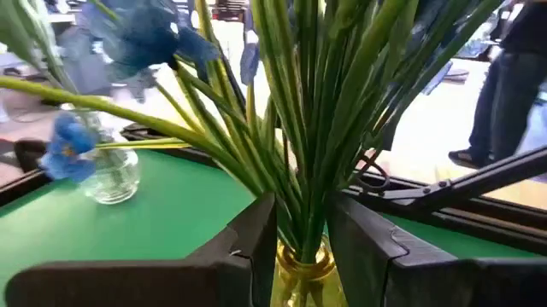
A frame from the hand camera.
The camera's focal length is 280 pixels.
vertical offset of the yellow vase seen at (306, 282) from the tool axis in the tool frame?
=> 0.043 m down.
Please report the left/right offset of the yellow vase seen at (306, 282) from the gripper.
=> 0.004 m to the right.
